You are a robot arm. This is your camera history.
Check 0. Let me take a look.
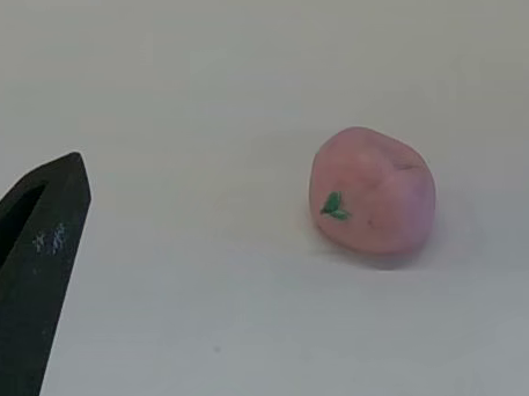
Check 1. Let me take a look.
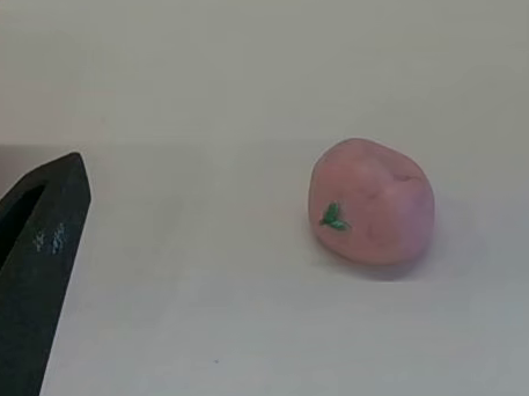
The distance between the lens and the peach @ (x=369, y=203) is 0.316 meters.
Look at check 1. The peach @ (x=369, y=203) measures 0.056 meters across.
